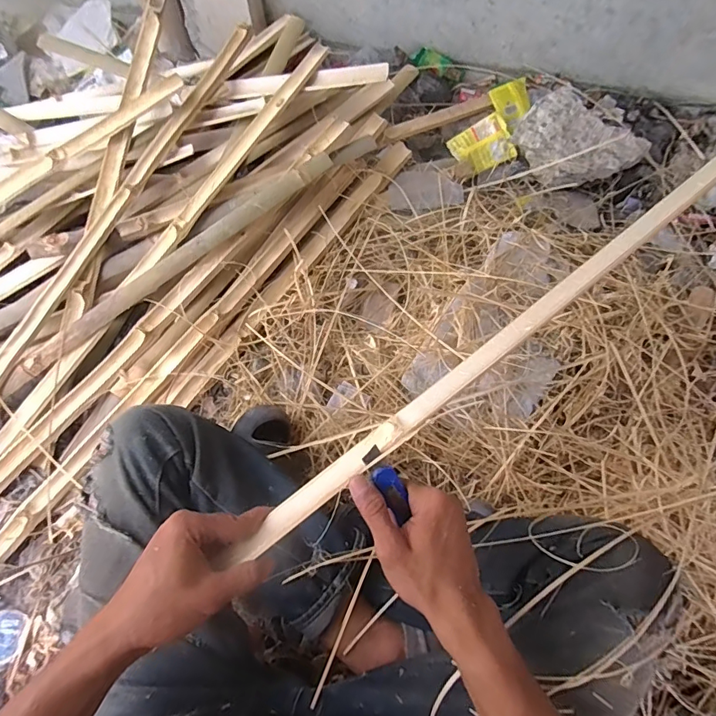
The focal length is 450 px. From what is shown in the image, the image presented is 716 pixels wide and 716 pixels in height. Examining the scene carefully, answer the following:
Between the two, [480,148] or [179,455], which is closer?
[179,455]

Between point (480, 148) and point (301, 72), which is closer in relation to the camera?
point (301, 72)

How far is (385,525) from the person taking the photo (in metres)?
0.36

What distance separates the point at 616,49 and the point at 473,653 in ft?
3.52

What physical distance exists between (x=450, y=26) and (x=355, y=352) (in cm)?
72.7

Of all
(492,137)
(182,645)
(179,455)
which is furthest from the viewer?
(492,137)

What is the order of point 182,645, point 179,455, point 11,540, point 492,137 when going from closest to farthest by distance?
1. point 182,645
2. point 179,455
3. point 11,540
4. point 492,137

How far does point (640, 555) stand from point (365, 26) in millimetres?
1091

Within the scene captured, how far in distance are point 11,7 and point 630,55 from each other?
1.45m

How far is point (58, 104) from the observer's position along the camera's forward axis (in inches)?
40.79

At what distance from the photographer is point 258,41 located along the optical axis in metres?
0.97

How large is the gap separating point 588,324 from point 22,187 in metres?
1.00

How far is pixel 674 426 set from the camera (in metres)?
0.65

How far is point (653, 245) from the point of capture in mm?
843

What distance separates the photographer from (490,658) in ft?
1.10

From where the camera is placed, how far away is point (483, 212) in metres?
0.86

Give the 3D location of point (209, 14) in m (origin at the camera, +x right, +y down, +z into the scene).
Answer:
(-0.327, -0.756, 0.984)

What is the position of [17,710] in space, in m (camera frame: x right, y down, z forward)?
(-0.223, 0.231, 0.293)

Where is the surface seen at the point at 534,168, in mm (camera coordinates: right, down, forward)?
(352, -378, 891)

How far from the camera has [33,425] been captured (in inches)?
28.45

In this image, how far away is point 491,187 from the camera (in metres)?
0.91

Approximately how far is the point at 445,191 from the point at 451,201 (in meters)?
0.03

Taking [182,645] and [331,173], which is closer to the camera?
[182,645]
